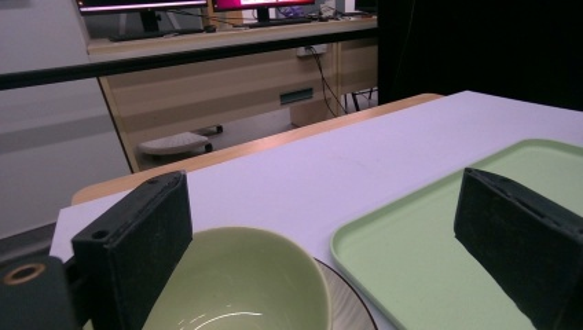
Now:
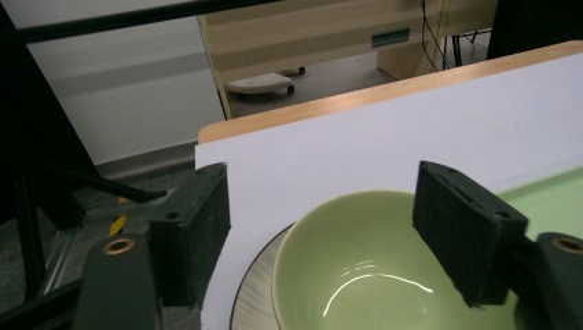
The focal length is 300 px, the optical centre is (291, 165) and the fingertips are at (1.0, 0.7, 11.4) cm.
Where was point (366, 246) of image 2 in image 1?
[218, 289]
